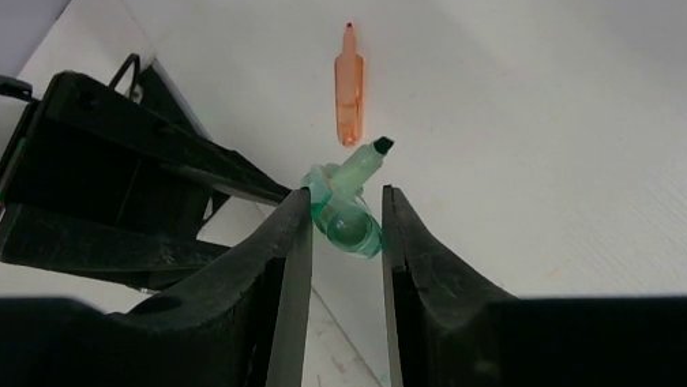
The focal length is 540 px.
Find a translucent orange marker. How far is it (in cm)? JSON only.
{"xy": [348, 63], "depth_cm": 49.5}
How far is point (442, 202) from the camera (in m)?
0.45
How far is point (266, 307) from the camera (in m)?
0.08
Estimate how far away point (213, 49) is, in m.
0.59
